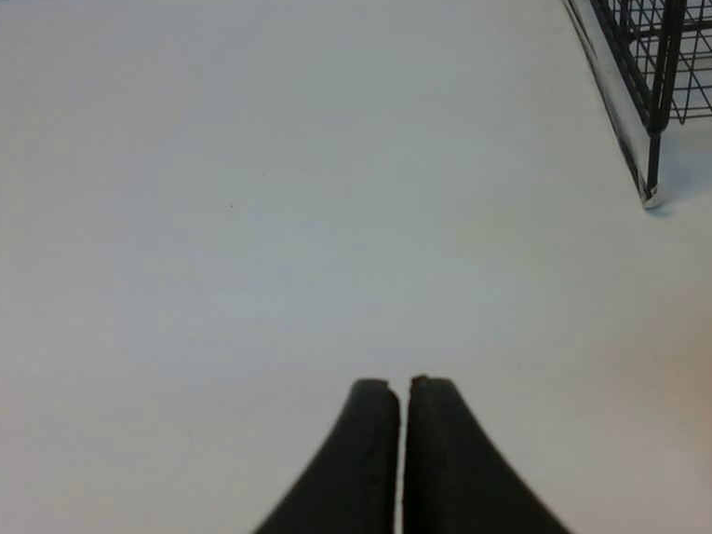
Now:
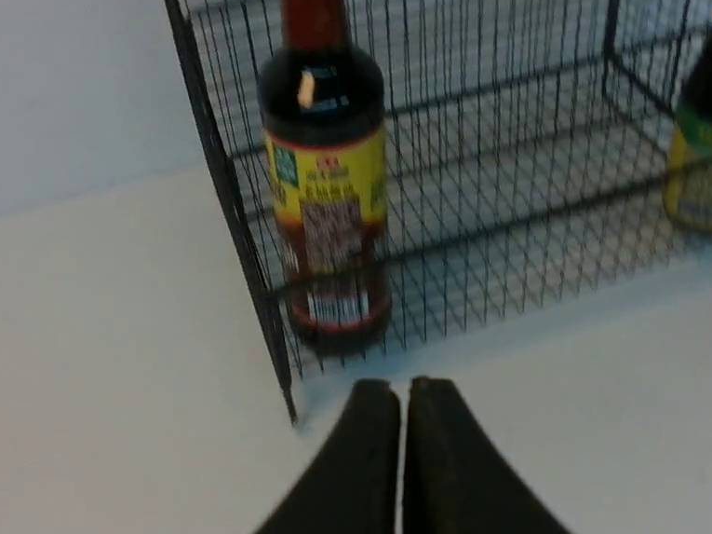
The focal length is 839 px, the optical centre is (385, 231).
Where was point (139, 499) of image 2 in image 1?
[416, 269]
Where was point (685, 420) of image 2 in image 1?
out of view
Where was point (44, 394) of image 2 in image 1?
[309, 139]
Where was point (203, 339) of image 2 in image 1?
[518, 110]
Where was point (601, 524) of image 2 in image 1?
out of view
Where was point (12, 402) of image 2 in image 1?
[270, 141]
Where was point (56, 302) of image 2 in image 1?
[336, 52]
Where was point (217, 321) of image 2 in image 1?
[539, 93]
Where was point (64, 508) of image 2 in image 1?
[317, 260]
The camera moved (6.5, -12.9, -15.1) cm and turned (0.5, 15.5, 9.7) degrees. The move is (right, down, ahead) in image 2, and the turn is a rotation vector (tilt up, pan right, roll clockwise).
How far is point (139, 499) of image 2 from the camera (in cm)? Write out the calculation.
Match in image 1: (416, 269)
Lens distortion: small
Without the rotation = (416, 269) rotated by (-0.5, -15.5, -9.7) degrees = (193, 291)
Shift in y = 291 - 499 = -208 px
Pixels from centre = 291 - 231 = 60 px
Depth = (focal length * move down - pixels from centre * move ahead) / shift = (839 * (-12.9) - 60 * (-15.1)) / (-208) = (-10823.1 - (-906)) / (-208) = -9917.1 / (-208) = 47.7 cm
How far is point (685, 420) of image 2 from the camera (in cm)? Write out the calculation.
Match in image 1: out of view, so can't triangulate
Estimated depth ≈ 50.9 cm
